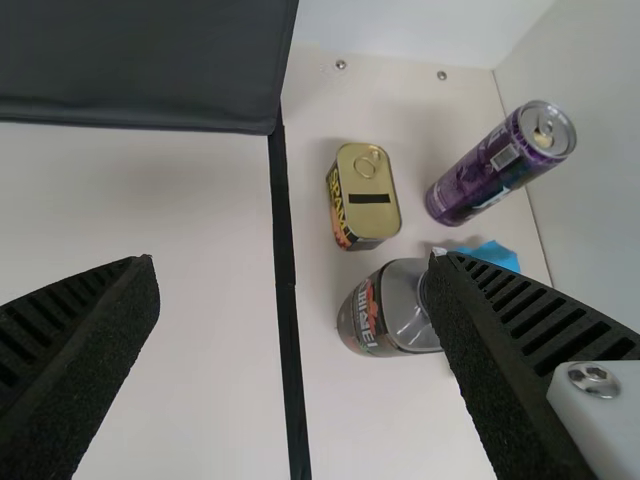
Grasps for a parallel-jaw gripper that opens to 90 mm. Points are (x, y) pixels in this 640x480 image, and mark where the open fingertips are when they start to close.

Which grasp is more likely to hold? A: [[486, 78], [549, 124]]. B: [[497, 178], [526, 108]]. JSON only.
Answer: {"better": "B", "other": "slips"}

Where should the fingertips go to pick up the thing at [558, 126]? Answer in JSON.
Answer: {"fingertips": [[493, 113], [553, 183]]}

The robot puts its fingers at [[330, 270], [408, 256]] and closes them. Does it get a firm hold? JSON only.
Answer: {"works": false, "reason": "slips"}

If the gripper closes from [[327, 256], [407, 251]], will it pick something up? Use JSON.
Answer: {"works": false, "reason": "slips"}

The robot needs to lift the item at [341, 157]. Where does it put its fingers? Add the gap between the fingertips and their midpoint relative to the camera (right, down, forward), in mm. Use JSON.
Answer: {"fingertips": [[322, 238], [404, 227]], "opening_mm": 90, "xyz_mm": [44, -7, 396]}

